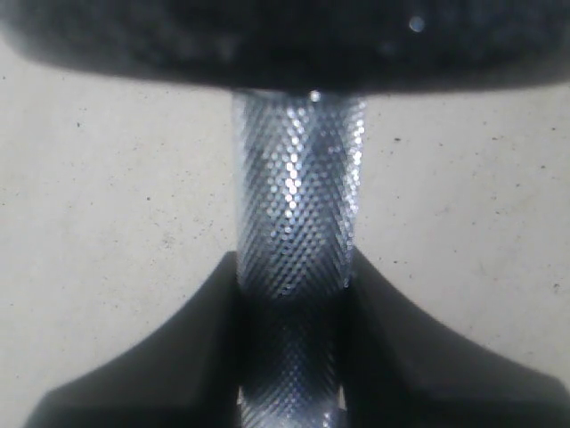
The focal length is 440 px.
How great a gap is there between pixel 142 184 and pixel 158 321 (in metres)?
0.075

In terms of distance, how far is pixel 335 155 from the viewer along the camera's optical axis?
0.087 m

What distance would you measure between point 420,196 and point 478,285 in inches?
1.60

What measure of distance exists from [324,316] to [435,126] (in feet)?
0.375

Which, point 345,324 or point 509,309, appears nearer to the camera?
point 345,324

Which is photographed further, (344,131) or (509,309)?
(509,309)

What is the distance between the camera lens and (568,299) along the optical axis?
16.0 centimetres

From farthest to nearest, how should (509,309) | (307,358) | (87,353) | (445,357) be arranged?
1. (87,353)
2. (509,309)
3. (307,358)
4. (445,357)

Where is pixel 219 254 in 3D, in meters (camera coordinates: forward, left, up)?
(0.220, 0.032, -0.031)

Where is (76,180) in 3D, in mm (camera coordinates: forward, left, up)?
(271, 127, 8)

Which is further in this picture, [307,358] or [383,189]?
[383,189]

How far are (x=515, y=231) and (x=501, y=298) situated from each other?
0.026 meters

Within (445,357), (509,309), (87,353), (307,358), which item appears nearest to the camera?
(445,357)

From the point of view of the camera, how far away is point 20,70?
0.301 meters

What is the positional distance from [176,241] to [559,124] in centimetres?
18.1

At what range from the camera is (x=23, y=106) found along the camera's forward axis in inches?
11.72

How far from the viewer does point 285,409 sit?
0.100 metres

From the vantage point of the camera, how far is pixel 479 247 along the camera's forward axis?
17.3 centimetres

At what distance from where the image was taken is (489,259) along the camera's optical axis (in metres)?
0.171

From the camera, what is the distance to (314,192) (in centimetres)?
8.8

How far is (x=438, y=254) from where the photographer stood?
178 mm

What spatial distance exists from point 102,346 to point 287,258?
0.202 meters

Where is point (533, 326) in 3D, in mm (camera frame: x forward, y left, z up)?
(163, -92, -49)
